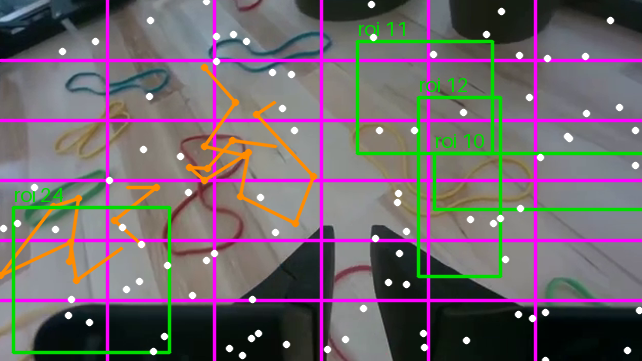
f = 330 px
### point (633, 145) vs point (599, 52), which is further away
point (599, 52)

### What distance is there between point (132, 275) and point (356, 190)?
16.7 cm

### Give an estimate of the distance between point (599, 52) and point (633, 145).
9.1 cm

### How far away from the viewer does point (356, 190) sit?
23.0 cm

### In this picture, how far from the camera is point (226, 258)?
22.2 cm

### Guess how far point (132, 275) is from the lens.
23.0 cm

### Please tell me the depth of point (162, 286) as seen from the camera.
22.0 cm

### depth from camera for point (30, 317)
22.8 cm

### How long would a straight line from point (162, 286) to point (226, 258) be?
4.7 cm

